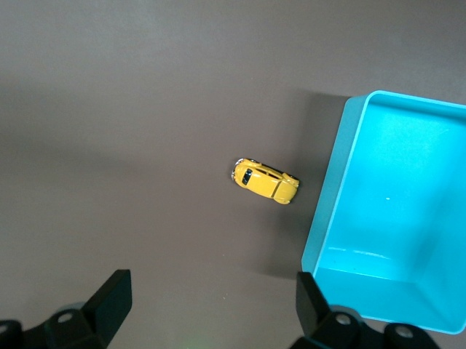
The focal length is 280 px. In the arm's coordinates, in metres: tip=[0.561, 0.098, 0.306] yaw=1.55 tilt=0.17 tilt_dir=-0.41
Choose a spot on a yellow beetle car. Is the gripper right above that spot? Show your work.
Yellow beetle car: at (251, 174)
Spot straight below the gripper: (238, 161)
Error right in the image: about 0.021 m
Error up in the image: about -0.017 m
Image right, in the arm's axes = (cos(yaw), sin(yaw)) = (cos(1.55), sin(1.55)) = (0.021, 1.000)
Image up, in the arm's axes = (-sin(yaw), cos(yaw)) = (-1.000, 0.021)
Move = error right * image right + error up * image up = 0.021 * (0.021, 1.000) + (-0.017) * (-1.000, 0.021) = (0.017, 0.021) m
Target = tip + move = (0.561, 0.098) + (0.017, 0.021) = (0.578, 0.119) m
Distance to move = sqrt(0.017^2 + 0.021^2) = 0.027 m
Lined up (within 0.02 m)? 0.027 >= 0.02, so no
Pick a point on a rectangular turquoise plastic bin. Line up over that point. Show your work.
Rectangular turquoise plastic bin: at (384, 256)
Spot straight below the gripper: (238, 161)
Error right in the image: about 0.256 m
Error up in the image: about -0.173 m
Image right, in the arm's axes = (cos(yaw), sin(yaw)) = (cos(1.55), sin(1.55)) = (0.021, 1.000)
Image up, in the arm's axes = (-sin(yaw), cos(yaw)) = (-1.000, 0.021)
Move = error right * image right + error up * image up = 0.256 * (0.021, 1.000) + (-0.173) * (-1.000, 0.021) = (0.178, 0.252) m
Target = tip + move = (0.561, 0.098) + (0.178, 0.252) = (0.739, 0.350) m
Distance to move = sqrt(0.178^2 + 0.252^2) = 0.309 m
Lined up already (within 0.02 m)? 0.309 >= 0.02, so no
